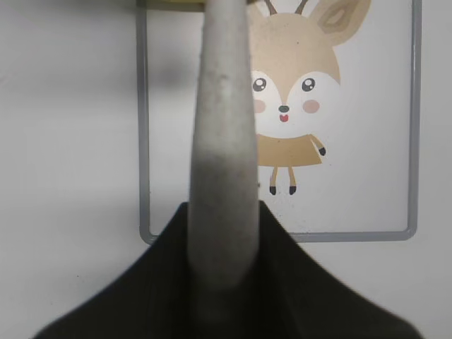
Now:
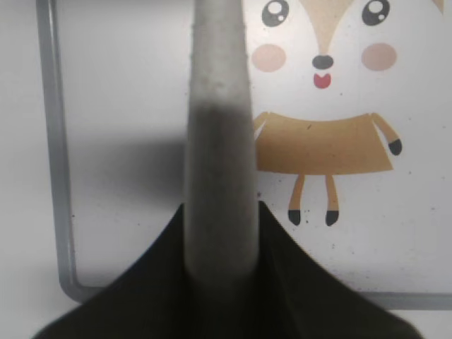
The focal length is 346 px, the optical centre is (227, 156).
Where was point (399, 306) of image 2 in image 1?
[331, 239]
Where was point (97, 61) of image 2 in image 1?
[168, 108]
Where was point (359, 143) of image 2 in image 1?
[304, 149]
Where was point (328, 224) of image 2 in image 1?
[290, 193]
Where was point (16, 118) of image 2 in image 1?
[120, 138]
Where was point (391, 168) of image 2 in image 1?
[321, 162]
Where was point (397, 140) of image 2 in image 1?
[323, 148]
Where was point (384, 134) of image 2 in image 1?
[316, 145]
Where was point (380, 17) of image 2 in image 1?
[310, 87]
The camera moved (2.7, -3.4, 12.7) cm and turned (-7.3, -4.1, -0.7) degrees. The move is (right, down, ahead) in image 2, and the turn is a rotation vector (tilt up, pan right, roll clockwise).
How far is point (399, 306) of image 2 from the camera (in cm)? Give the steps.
Match in image 1: (331, 239)
Lens distortion: small
Without the rotation = (331, 239) rotated by (7.3, 4.1, 0.7) degrees = (355, 196)
Shift in y = 196 - 306 = -110 px
Pixels from centre = 196 - 156 = 40 px
Depth = (focal length · move down - pixels from centre · move ahead) / shift = (346 · (-3.4) - 40 · 12.7) / (-110) = (-1176.4 - 508) / (-110) = -1684.4 / (-110) = 15.3 cm
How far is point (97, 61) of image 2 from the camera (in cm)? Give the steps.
Match in image 1: (168, 108)
Lens distortion: small
Without the rotation = (168, 108) rotated by (7.3, 4.1, 0.7) degrees = (193, 62)
Shift in x = 193 - 97 = 96 px
Pixels from centre = 193 - 227 = -34 px
Depth = (focal length · move right - pixels from centre · move ahead) / shift = (346 · 2.7 - (-34) · 12.7) / 96 = (934.2 - (-431.8)) / 96 = 1366 / 96 = 14.2 cm
